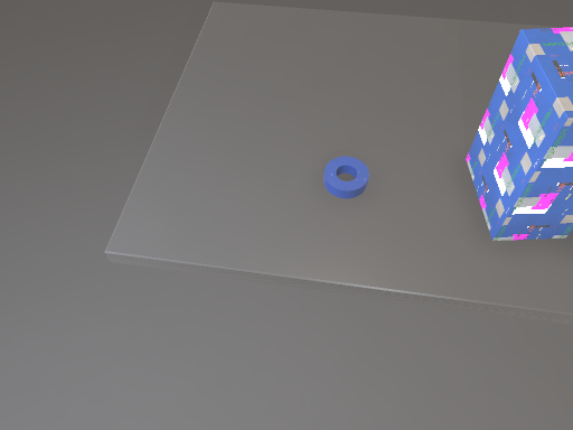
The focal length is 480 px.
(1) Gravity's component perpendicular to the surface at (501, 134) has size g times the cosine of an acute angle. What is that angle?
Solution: Approx. 90 deg.
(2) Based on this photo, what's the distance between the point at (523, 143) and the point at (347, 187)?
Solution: Approx. 239mm.
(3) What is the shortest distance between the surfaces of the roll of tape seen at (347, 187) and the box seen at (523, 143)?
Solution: Approx. 160mm.
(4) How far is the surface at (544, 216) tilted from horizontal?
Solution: Approx. 90 deg.
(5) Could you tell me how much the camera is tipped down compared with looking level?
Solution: Approx. 55 deg.
